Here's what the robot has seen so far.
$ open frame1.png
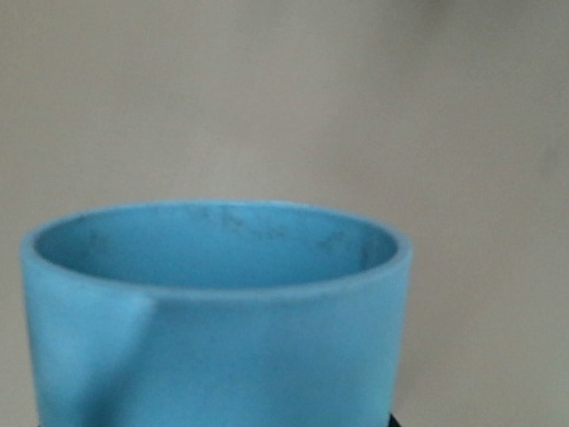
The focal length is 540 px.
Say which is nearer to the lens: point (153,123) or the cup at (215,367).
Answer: Pretty sure it's the cup at (215,367).
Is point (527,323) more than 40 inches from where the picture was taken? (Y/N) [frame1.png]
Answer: N
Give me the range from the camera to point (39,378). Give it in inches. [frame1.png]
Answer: Roughly 4 inches from the viewpoint.
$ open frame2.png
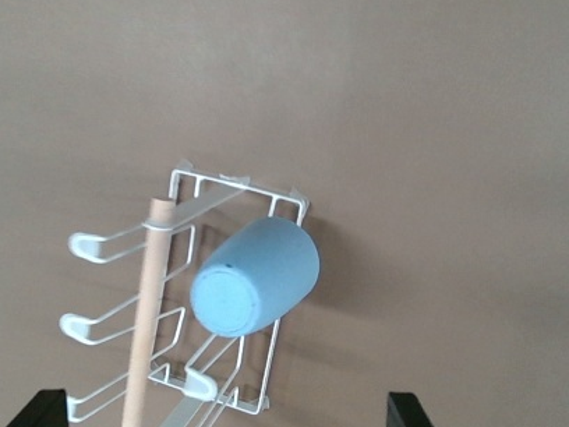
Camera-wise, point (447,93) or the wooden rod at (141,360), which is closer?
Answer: Looks like the wooden rod at (141,360).
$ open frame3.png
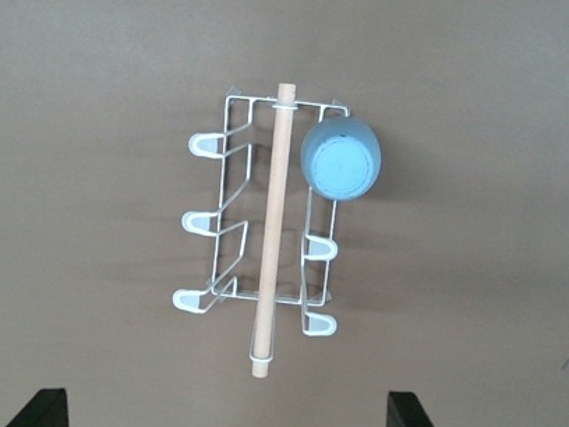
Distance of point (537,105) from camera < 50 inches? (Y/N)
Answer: Y
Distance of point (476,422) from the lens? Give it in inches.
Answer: Its depth is about 26 inches.
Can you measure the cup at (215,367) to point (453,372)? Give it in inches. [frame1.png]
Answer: ~21 inches
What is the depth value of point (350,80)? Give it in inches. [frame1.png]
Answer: Its depth is about 18 inches.
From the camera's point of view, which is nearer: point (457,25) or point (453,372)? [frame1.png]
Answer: The nearer one is point (457,25).
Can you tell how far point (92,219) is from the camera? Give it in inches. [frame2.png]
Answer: It's 22 inches away.
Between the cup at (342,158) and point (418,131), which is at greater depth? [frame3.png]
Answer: I'd go with point (418,131).
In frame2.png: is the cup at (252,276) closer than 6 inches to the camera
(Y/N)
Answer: N
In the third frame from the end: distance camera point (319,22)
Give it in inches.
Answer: 18 inches, roughly.
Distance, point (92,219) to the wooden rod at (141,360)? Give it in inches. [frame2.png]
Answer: 9 inches
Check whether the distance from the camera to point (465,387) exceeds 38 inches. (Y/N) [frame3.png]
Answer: N
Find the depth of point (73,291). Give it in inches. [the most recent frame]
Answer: 25 inches or so.
